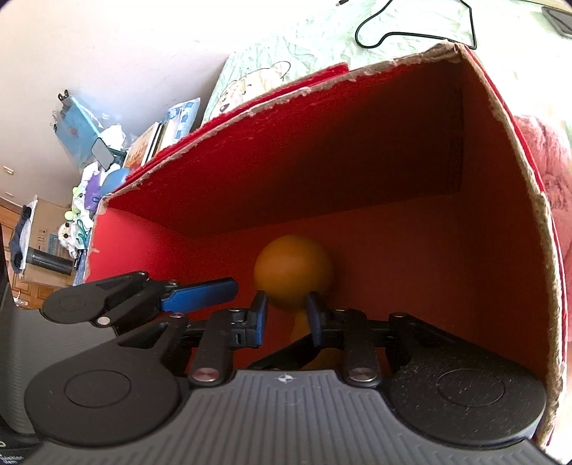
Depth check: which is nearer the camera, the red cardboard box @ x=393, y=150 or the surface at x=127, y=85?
The red cardboard box @ x=393, y=150.
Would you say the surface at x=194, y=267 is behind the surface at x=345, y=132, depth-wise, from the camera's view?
Yes.
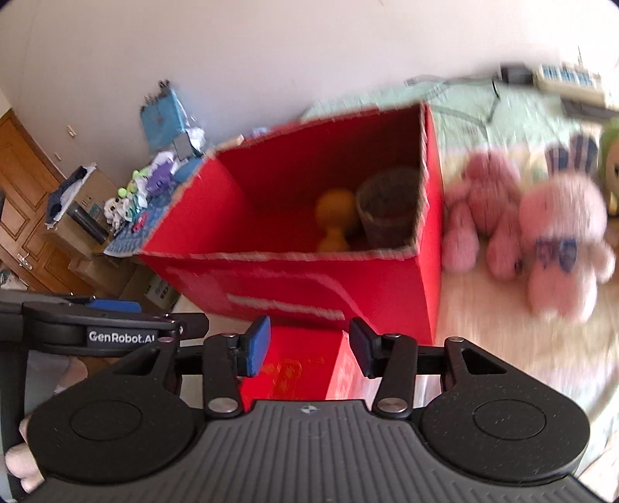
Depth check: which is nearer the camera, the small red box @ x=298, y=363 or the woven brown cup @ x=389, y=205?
The small red box.
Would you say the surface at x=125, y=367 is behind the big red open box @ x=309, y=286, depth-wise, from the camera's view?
No.
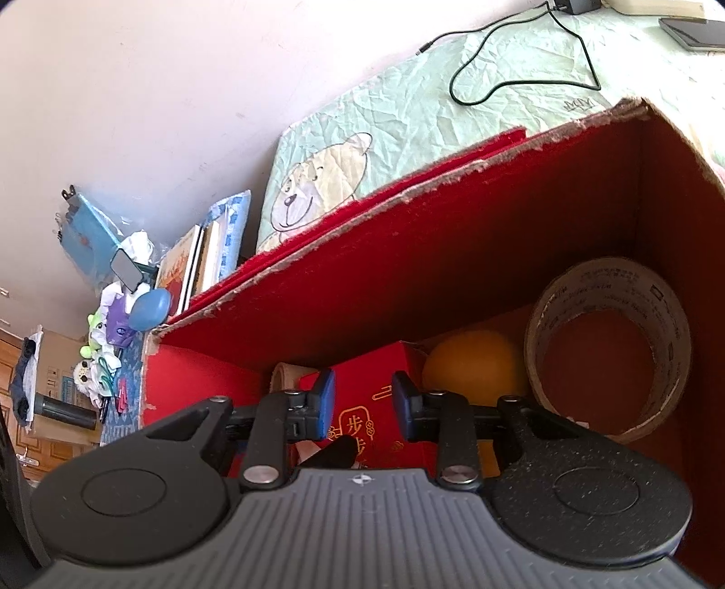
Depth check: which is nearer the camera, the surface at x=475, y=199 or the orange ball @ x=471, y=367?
The surface at x=475, y=199.
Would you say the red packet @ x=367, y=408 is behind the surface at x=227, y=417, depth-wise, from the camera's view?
Yes.
